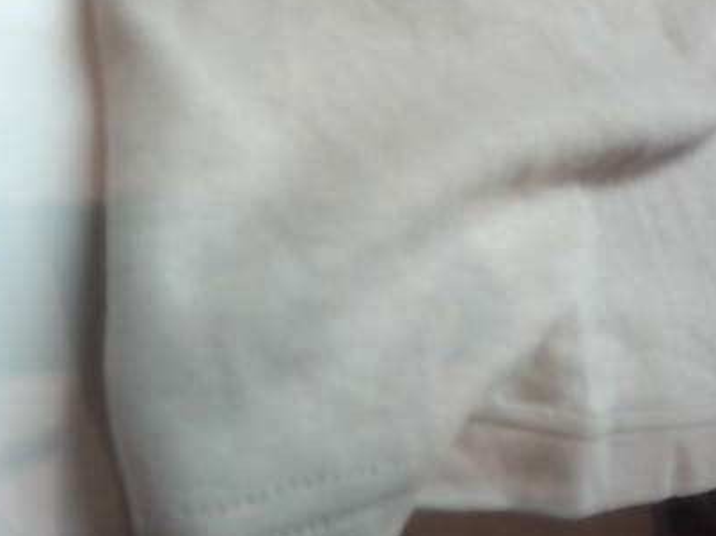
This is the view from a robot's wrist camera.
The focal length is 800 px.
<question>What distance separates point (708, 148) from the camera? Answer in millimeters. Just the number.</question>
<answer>249</answer>
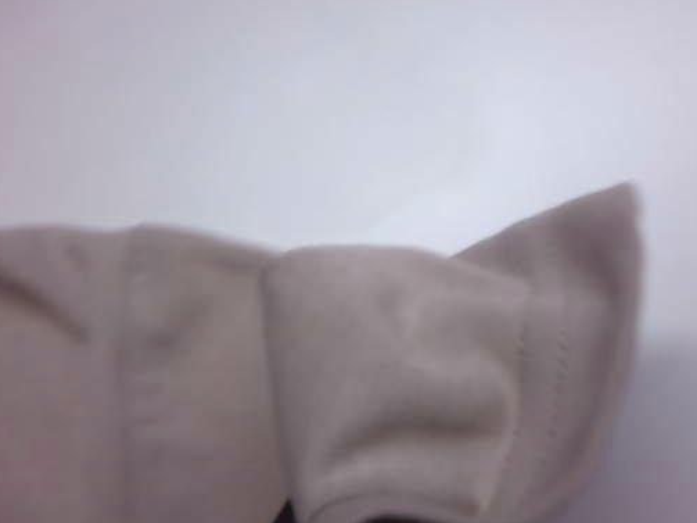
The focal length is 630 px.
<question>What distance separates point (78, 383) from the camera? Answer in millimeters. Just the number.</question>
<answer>231</answer>
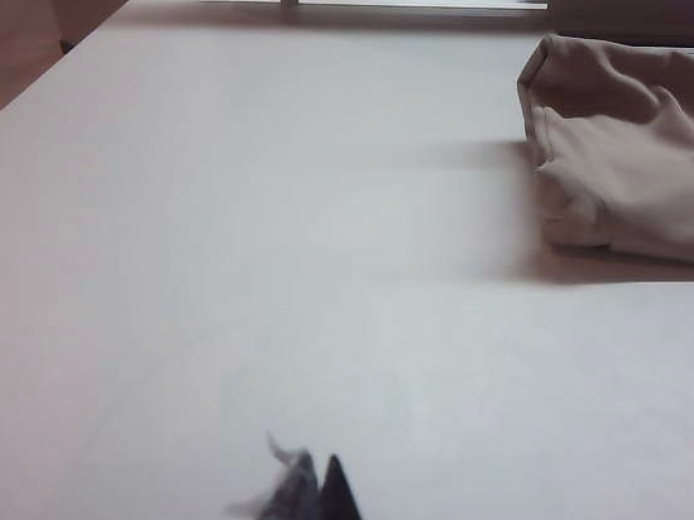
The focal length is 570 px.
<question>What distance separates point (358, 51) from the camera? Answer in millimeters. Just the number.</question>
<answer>598</answer>
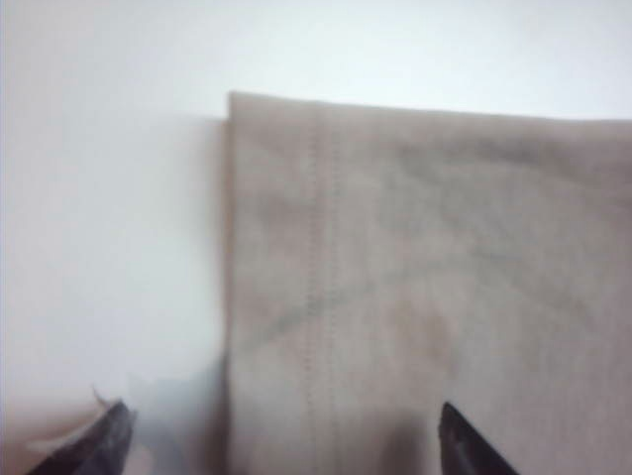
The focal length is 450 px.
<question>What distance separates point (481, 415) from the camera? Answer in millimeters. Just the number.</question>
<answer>131</answer>
